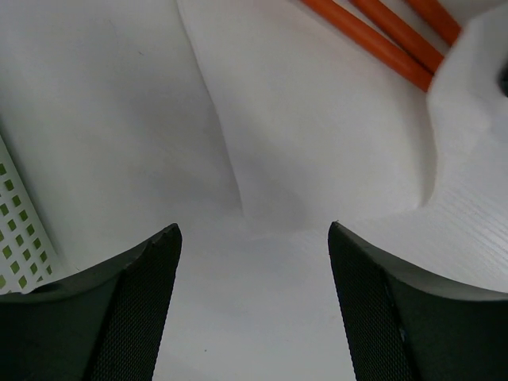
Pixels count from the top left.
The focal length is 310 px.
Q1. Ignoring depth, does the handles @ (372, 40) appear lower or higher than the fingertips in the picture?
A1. higher

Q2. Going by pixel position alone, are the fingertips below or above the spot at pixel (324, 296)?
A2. above

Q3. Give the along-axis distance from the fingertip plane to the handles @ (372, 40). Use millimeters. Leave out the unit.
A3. 69

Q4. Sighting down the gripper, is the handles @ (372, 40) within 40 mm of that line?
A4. no

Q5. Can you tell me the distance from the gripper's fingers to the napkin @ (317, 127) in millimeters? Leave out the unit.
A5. 67

